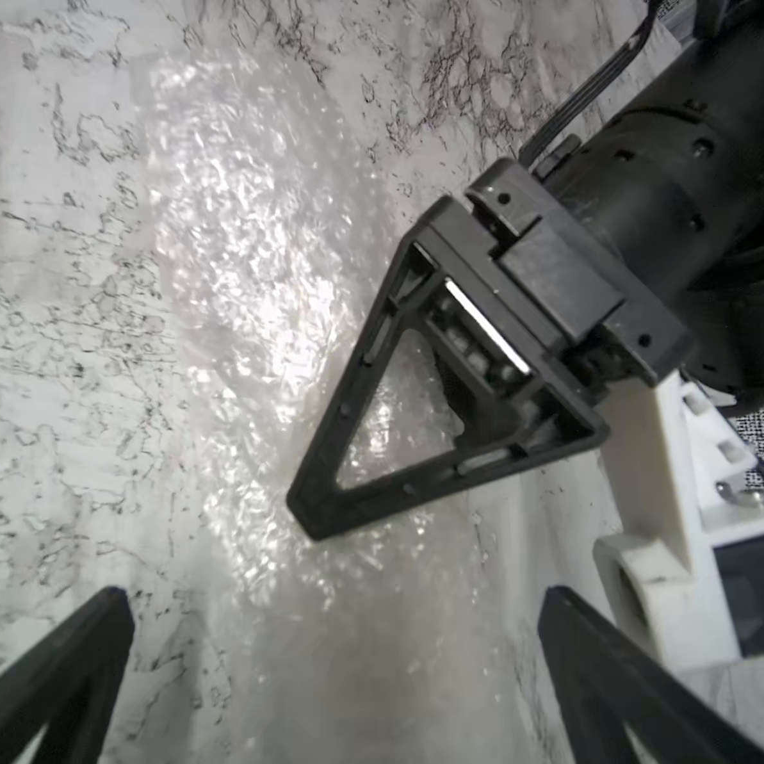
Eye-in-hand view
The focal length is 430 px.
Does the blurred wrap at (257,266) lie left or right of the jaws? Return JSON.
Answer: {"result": "left"}
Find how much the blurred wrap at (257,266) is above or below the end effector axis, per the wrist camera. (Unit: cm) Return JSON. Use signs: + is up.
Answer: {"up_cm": 4.3}
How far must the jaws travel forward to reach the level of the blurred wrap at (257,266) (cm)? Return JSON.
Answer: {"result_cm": 13.0}
